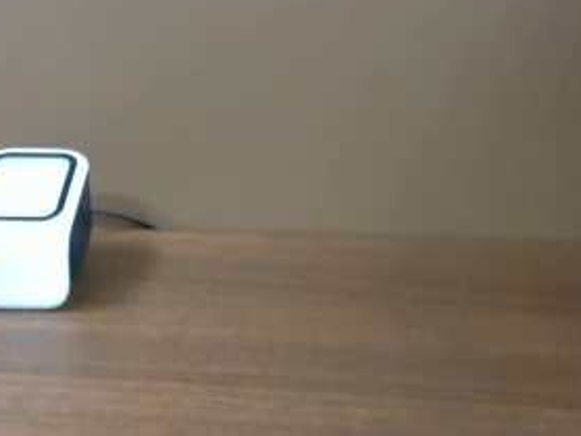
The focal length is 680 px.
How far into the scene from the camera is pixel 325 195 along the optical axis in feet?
2.093

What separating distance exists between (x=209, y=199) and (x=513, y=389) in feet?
1.069

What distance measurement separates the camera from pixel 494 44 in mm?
591

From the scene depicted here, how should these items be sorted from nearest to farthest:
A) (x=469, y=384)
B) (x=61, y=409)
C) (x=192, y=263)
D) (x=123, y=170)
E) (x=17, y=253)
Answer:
(x=61, y=409) → (x=469, y=384) → (x=17, y=253) → (x=192, y=263) → (x=123, y=170)

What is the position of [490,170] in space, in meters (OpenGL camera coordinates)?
(0.184, 0.044, -0.632)

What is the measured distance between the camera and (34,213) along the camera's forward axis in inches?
19.52

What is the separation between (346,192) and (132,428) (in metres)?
0.328

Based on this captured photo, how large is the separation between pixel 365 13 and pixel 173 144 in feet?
0.665

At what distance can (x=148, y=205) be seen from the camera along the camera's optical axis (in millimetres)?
638

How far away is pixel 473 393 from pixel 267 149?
29.4 centimetres

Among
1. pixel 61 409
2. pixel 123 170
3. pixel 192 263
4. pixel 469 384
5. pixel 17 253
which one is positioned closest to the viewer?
pixel 61 409

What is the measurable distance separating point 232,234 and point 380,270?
146 millimetres

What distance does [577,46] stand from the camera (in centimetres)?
59.3

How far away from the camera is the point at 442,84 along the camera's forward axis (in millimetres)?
602

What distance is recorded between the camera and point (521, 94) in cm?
60.7

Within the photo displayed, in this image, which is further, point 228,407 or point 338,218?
point 338,218

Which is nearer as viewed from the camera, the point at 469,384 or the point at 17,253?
the point at 469,384

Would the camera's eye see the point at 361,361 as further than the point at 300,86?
No

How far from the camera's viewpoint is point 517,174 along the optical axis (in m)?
0.634

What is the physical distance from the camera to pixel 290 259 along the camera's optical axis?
59.6 centimetres

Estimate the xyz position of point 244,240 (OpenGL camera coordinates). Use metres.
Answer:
(-0.043, -0.022, -0.625)

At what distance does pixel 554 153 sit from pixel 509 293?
15.4cm

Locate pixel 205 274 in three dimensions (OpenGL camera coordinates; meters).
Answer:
(-0.072, -0.047, -0.563)
